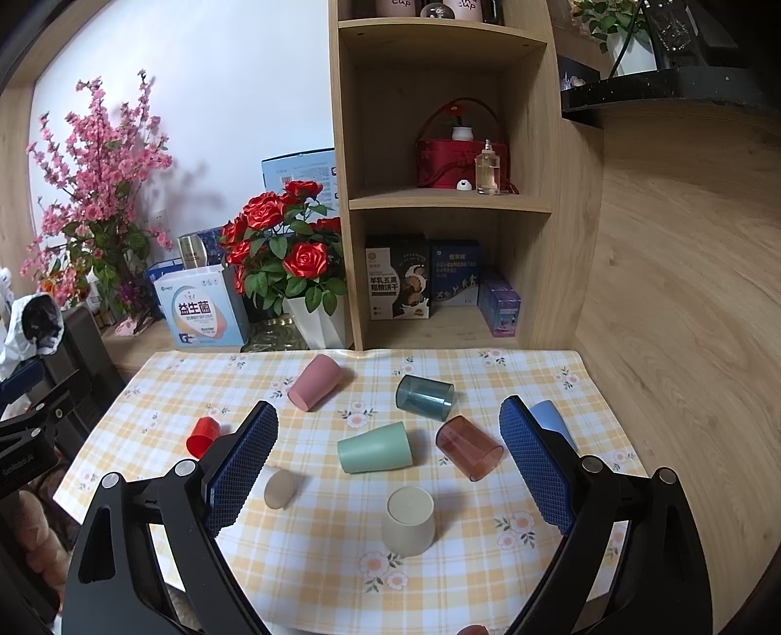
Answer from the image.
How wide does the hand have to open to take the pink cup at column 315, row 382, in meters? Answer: It's about 0.062m across.
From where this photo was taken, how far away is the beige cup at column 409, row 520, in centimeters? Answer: Roughly 26.8cm.
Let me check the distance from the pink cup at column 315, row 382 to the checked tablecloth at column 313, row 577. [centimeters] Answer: They're about 34.9cm apart.
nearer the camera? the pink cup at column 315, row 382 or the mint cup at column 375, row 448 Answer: The closer one is the mint cup.
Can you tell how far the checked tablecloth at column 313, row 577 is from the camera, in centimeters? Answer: It's about 27.9cm away.
